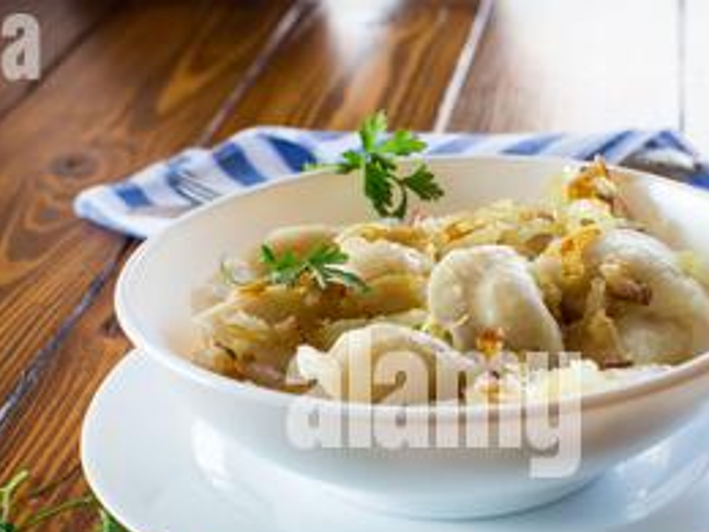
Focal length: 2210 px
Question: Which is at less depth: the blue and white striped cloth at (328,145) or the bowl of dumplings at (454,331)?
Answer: the bowl of dumplings

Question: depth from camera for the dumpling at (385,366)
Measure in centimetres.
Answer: 64.6 centimetres

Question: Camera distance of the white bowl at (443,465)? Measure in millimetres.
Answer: 627 millimetres

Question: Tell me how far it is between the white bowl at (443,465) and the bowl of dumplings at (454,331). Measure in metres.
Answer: 0.063 metres

